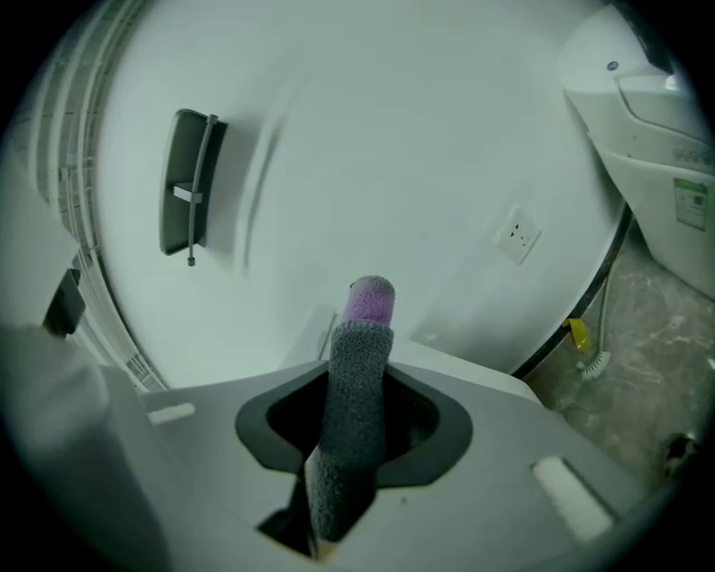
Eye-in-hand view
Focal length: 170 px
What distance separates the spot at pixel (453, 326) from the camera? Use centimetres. 35.1 centimetres.
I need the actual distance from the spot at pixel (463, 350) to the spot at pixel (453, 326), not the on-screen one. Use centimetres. 9.9 centimetres.
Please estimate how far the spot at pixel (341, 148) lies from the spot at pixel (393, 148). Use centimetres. 8.1 centimetres.
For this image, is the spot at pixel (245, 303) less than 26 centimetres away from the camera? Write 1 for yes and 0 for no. 0
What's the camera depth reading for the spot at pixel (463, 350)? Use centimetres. 38.1 centimetres.
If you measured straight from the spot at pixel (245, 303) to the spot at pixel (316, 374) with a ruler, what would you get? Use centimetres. 40.8 centimetres.
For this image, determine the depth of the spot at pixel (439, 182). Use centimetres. 23.3 centimetres.
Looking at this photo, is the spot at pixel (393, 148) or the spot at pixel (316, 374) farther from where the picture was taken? The spot at pixel (393, 148).
